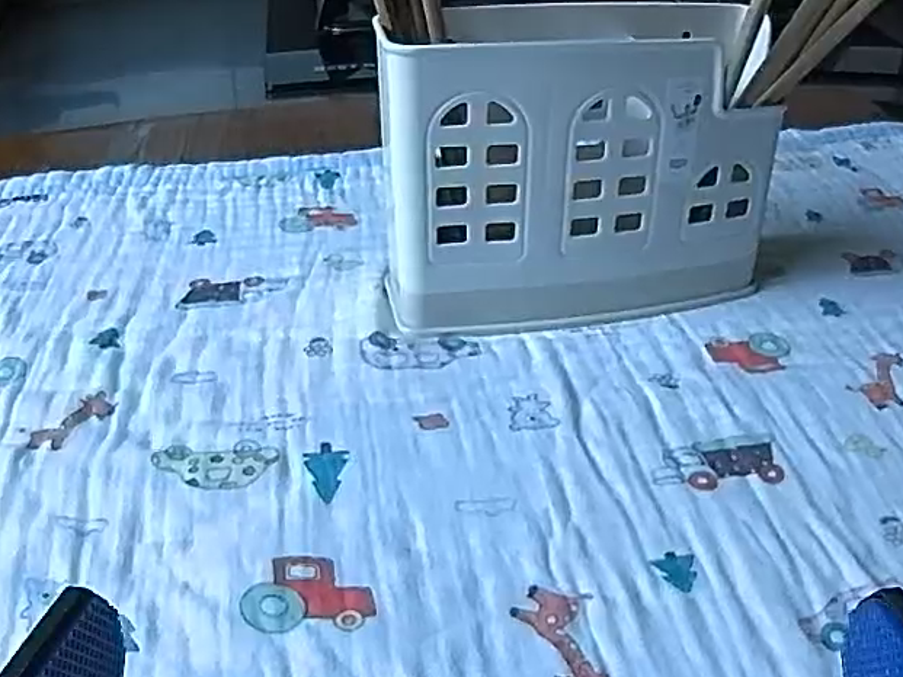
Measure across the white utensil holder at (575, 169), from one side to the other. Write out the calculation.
Actual size: about 15.7 cm
Opposite edges: (576, 3), (588, 322)
Apparent size = sqrt((588 - 576)^2 + (322 - 3)^2) = 319 px
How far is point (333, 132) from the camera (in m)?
0.64
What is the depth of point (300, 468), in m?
0.35
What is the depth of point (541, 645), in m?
0.28
